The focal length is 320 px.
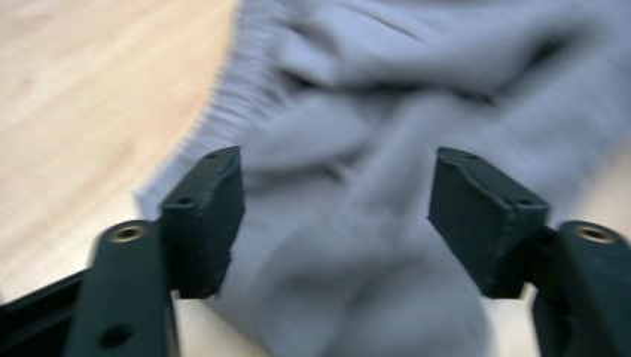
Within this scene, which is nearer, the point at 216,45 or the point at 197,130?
the point at 197,130

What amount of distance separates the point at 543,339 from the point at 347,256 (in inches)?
3.13

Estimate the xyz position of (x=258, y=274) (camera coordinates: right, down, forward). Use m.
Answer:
(-0.024, 0.040, 0.135)

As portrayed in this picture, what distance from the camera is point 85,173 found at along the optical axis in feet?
0.591

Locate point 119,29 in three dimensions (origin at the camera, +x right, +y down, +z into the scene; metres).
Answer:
(-0.151, -0.116, 0.247)

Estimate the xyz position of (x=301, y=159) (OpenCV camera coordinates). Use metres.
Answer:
(-0.007, -0.010, 0.169)

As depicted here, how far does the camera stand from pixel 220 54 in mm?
233

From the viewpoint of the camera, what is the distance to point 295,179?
0.169 meters

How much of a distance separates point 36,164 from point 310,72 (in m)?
0.167

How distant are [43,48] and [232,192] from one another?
249 millimetres

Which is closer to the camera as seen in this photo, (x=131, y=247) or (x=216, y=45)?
(x=131, y=247)

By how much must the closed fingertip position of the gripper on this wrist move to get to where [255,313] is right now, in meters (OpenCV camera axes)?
(-0.033, 0.050, 0.012)

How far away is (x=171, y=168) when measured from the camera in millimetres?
178

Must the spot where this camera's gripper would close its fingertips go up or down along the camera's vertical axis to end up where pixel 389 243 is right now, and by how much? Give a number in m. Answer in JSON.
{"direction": "down", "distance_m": 0.028}

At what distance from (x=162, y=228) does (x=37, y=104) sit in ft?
0.674

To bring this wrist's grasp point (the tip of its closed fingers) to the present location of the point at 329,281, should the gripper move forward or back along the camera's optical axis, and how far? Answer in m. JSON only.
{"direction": "forward", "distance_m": 0.024}

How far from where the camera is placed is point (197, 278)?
0.237ft

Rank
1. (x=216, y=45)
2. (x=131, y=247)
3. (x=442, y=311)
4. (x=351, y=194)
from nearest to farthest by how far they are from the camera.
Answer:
(x=131, y=247) < (x=442, y=311) < (x=351, y=194) < (x=216, y=45)

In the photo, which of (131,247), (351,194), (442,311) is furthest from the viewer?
(351,194)

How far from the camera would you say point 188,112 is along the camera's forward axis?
8.02 inches

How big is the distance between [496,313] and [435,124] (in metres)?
0.104

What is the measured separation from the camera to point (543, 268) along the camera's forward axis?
0.069m

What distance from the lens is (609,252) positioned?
63 mm

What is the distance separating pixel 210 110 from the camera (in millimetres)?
197

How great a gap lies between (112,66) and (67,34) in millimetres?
57

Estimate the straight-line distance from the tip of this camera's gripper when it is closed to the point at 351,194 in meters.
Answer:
0.052

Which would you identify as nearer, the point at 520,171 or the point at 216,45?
the point at 520,171
